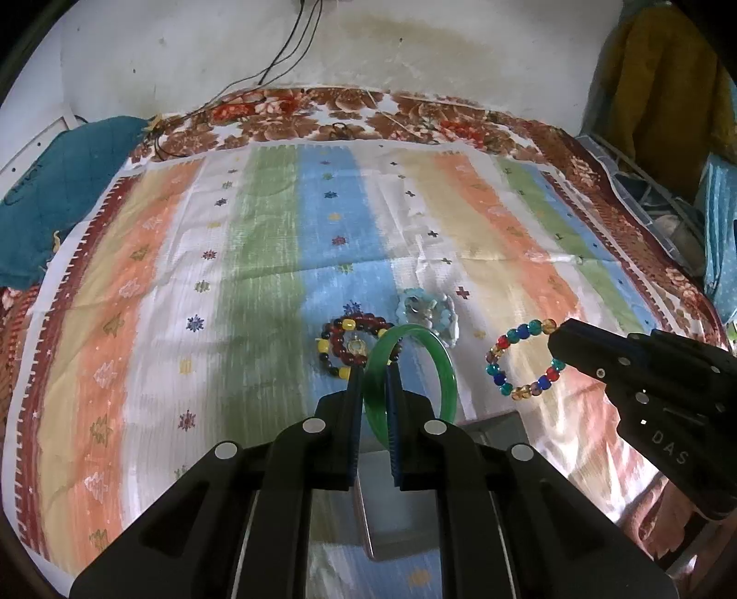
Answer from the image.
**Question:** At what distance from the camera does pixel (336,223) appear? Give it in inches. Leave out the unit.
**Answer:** 16.1

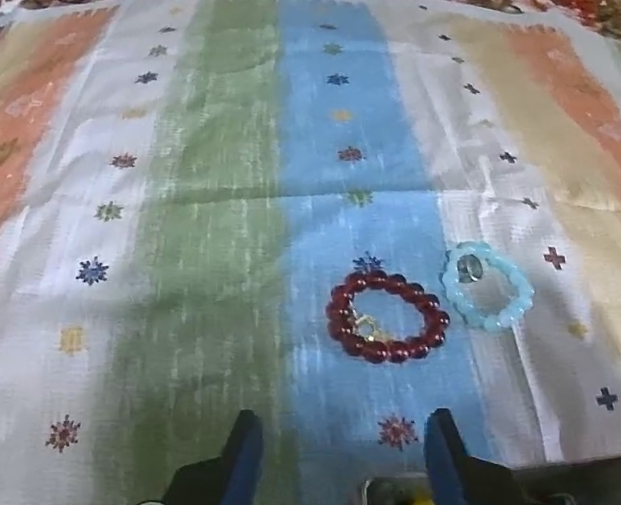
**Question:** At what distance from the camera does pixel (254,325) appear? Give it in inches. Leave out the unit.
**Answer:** 11.6

